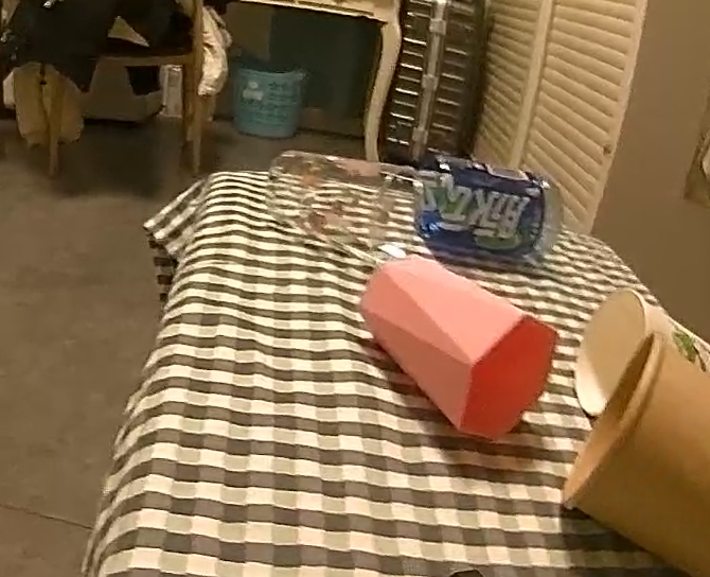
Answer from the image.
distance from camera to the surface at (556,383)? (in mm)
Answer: 376mm.
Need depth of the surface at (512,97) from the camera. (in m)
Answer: 2.182m.
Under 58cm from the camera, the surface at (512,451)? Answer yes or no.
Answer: Yes.
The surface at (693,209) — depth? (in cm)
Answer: 135.5cm.
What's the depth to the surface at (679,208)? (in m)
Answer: 1.355m.
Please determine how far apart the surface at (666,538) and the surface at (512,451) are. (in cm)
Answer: 9.1cm.
